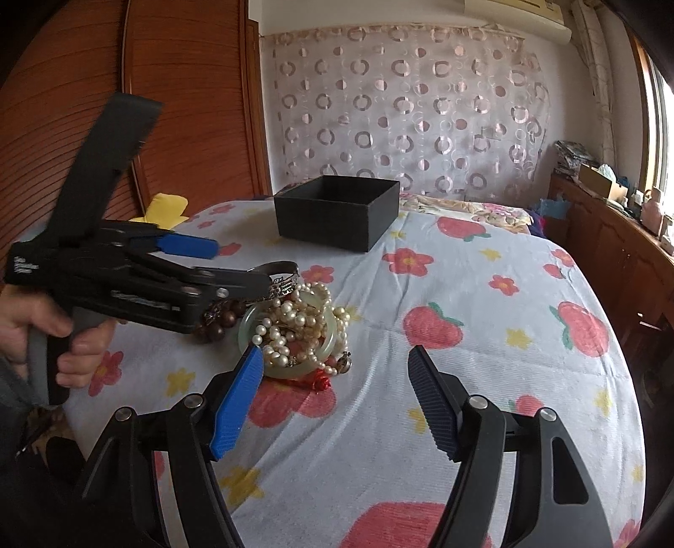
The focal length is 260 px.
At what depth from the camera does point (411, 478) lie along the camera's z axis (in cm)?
10.2

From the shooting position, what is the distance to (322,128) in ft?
6.172

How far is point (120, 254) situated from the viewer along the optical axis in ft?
0.320

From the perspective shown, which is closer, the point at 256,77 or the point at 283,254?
the point at 283,254

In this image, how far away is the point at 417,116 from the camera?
1.597m

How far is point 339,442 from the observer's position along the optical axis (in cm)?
12.4

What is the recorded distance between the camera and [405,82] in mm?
1459

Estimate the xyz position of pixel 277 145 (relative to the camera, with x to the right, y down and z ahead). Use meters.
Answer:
(-0.526, -1.256, 2.076)

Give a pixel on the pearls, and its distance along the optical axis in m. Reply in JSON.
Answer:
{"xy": [295, 325], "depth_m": 0.180}

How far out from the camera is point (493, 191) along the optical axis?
1687 mm

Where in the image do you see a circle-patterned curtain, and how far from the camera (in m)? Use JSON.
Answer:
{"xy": [405, 114], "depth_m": 1.617}

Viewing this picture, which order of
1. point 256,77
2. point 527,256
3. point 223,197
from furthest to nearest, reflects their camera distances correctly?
point 256,77 > point 223,197 > point 527,256

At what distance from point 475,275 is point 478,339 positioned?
0.309ft

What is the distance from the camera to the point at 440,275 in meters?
0.246

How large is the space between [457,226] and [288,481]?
14.40 inches

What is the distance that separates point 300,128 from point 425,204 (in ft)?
4.618

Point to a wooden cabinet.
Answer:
(611, 249)

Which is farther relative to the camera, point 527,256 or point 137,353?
point 527,256

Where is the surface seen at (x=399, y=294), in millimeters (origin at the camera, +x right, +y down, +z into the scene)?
(57, 9, 226)

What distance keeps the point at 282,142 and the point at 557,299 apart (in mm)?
2364
